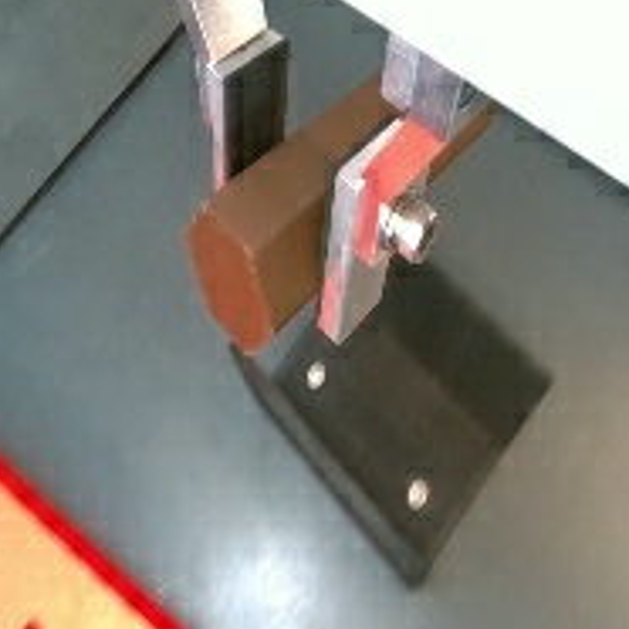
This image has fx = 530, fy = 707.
Question: Could you estimate how far the spot at pixel (160, 502) is from the camera?
a) 0.31 m
b) 0.59 m
Answer: a

Question: Taking depth into account, what's the distance between the spot at pixel (613, 289) and the spot at pixel (38, 603)?
a) 0.34 m
b) 0.57 m
c) 0.95 m
Answer: a

Question: distance camera the spot at pixel (38, 603)
a) 0.25 m
b) 0.38 m
Answer: a

